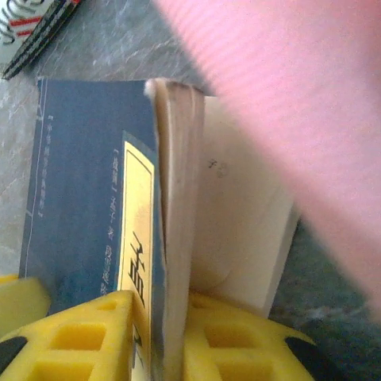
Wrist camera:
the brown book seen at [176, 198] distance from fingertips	2 inches.
